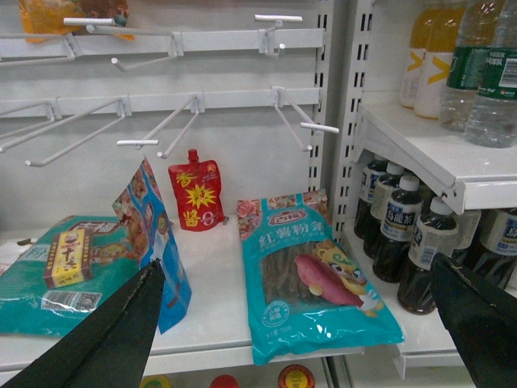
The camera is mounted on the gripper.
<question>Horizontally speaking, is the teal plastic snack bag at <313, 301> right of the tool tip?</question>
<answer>Yep</answer>
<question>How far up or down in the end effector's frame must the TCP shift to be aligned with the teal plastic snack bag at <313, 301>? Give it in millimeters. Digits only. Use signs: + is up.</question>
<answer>-285</answer>
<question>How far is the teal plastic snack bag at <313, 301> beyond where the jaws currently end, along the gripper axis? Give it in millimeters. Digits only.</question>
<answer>250</answer>
